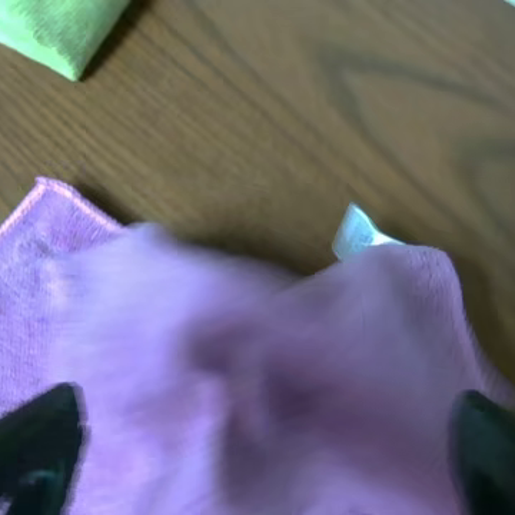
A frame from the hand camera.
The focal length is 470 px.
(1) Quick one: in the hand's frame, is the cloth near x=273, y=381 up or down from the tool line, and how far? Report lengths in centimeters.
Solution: 4.5 cm down.
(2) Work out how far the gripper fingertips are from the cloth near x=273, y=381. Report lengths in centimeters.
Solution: Roughly 8.2 cm.
